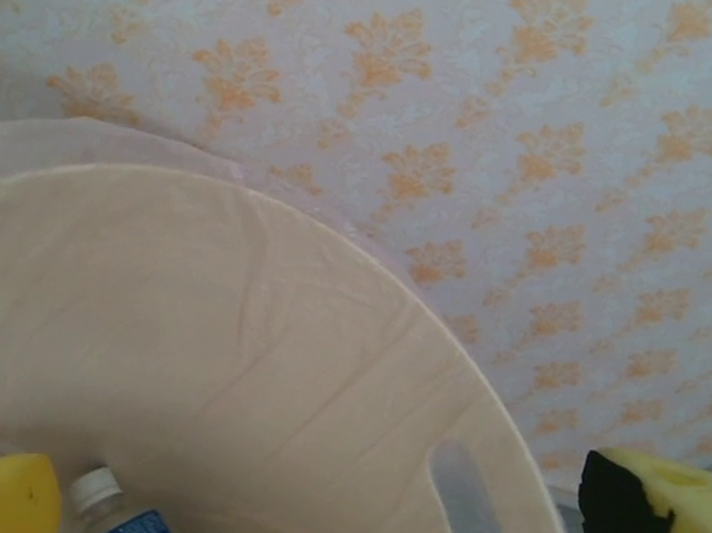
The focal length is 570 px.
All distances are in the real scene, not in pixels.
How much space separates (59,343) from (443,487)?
198 mm

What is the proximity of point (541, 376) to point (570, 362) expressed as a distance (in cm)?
3.3

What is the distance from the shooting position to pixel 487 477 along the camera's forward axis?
0.255 metres

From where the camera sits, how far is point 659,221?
464mm

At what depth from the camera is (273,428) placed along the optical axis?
0.330m

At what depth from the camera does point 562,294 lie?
51.7 cm

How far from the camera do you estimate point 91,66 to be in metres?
0.334

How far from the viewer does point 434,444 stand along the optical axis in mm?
277

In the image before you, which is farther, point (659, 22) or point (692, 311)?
point (692, 311)

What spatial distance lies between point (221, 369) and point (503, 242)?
0.256 m

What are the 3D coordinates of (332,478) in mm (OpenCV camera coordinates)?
(-14, 118, 313)

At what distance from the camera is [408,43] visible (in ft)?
1.130

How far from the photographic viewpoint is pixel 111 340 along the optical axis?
0.937 feet

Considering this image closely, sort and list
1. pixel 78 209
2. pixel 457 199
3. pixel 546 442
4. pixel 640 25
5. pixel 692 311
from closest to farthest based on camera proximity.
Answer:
1. pixel 78 209
2. pixel 640 25
3. pixel 457 199
4. pixel 692 311
5. pixel 546 442

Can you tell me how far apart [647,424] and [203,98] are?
62.2 cm

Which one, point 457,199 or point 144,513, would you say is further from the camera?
point 457,199

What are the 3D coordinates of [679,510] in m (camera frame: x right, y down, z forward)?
(0.040, 0.030, 0.073)

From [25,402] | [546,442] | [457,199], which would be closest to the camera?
[25,402]

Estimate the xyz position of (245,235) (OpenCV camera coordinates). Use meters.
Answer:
(-0.052, -0.015, 0.265)

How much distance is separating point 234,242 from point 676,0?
0.292 meters

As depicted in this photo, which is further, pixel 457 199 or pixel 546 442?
pixel 546 442

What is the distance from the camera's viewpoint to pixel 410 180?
0.416 meters

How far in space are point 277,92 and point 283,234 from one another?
0.433 feet
